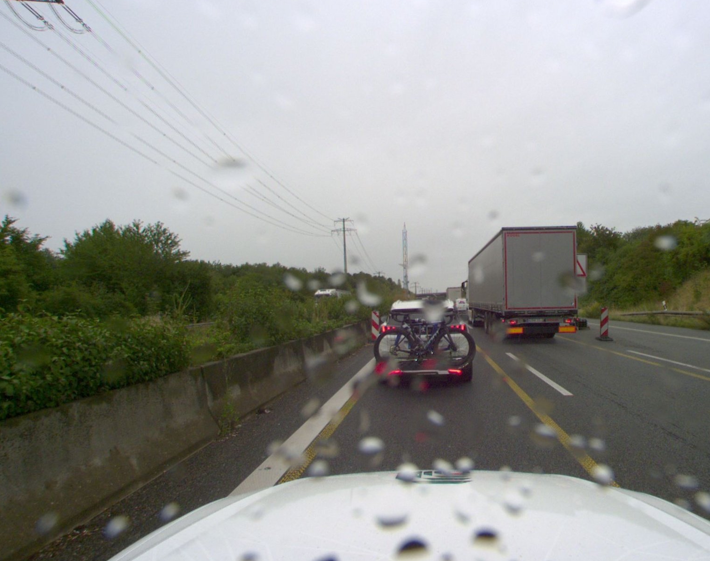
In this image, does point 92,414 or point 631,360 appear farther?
point 631,360

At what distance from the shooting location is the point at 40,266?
4158 centimetres

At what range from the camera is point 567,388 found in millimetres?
7110

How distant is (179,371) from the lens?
523 cm

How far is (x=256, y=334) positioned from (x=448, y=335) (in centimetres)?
343

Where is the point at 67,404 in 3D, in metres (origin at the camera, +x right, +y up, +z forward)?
(-2.09, -0.92, 3.75)

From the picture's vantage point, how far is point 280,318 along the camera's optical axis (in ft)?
29.1

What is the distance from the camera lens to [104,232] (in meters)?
46.5

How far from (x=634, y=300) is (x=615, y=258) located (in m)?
9.02

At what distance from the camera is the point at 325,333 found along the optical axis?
454 inches

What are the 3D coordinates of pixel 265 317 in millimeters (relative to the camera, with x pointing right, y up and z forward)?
(-1466, -659, 8264)

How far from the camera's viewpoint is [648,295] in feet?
107

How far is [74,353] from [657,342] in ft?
51.2

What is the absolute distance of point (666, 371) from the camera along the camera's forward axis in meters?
8.36

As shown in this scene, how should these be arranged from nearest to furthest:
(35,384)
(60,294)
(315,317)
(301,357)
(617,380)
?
(35,384)
(617,380)
(301,357)
(315,317)
(60,294)

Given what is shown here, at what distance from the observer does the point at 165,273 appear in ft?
138

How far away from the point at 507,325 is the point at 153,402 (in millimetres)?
12345

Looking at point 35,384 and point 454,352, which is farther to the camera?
point 454,352

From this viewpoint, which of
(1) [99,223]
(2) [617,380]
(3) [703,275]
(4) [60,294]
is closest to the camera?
(2) [617,380]

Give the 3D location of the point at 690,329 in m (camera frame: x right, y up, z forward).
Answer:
(15.24, -2.18, 18.33)

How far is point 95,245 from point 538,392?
4725 cm

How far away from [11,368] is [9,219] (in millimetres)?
43435

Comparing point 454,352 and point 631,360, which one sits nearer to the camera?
point 454,352
